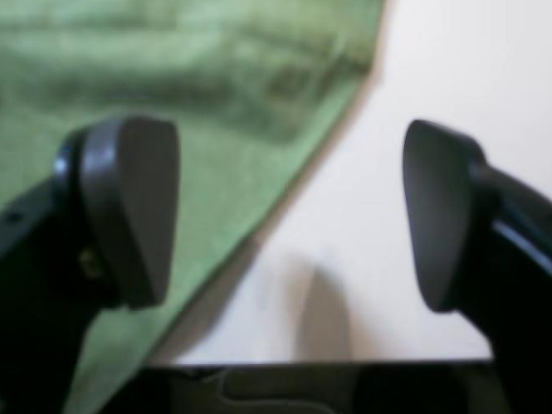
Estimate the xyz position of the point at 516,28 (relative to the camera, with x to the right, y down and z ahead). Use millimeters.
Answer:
(88, -65, 159)

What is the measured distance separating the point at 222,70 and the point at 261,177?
0.130 ft

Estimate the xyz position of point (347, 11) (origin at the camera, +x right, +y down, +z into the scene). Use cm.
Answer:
(2.6, -7.0, 15.9)

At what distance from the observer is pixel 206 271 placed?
0.153 meters

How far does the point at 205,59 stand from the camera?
157mm

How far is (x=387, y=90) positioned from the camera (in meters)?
0.158

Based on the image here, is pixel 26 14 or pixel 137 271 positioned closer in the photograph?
pixel 137 271

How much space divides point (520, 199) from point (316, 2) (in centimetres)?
11.5

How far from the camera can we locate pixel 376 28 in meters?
0.159

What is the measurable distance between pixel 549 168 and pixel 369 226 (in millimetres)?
68

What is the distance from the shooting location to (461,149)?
0.079 m

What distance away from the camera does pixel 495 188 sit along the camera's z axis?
75 mm

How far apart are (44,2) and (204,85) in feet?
0.209

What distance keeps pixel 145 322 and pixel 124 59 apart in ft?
0.293

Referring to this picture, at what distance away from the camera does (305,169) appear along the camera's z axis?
0.516 feet

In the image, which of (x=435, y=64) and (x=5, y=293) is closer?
(x=5, y=293)

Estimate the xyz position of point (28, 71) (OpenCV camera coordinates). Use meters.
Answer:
(-0.085, -0.046, 0.156)

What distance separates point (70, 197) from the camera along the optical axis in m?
0.075

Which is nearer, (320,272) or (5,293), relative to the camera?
(5,293)

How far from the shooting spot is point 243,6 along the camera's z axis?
15.8cm
